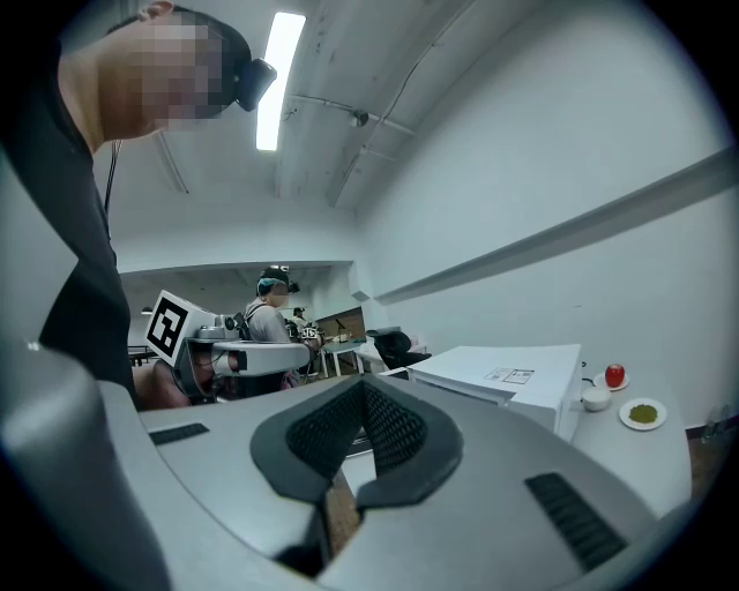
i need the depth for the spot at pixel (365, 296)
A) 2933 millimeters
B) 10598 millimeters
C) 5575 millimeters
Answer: A) 2933 millimeters
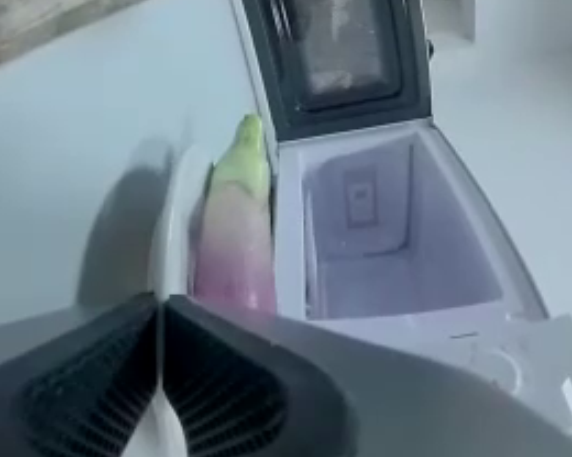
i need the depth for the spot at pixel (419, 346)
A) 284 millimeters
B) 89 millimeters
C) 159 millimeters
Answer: A) 284 millimeters
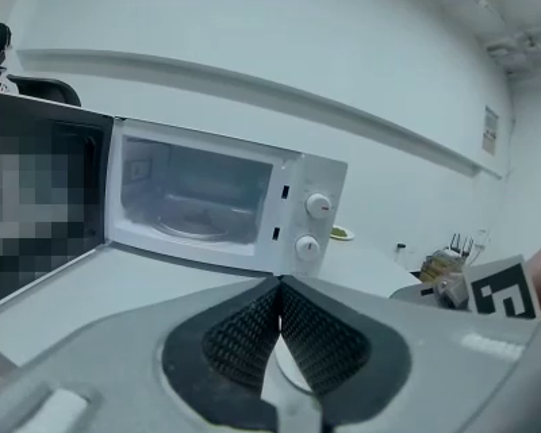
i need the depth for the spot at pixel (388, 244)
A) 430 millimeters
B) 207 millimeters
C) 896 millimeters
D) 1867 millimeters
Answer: D) 1867 millimeters
